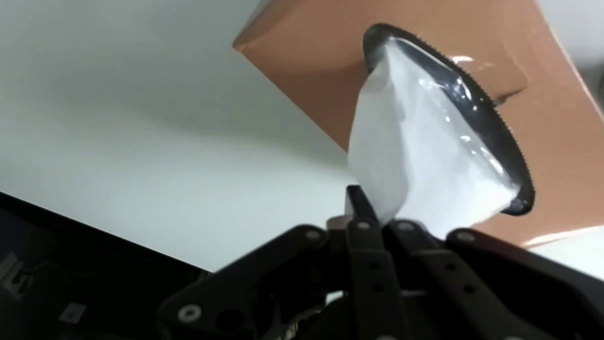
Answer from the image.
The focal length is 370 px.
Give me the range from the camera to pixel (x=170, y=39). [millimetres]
318 mm
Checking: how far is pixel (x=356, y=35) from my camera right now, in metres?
0.169 m
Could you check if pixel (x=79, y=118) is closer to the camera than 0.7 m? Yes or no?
yes
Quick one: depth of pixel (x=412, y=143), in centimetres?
15.3 cm
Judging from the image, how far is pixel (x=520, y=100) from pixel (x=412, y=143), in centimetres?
7.0 cm
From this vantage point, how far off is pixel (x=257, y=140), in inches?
15.0 in
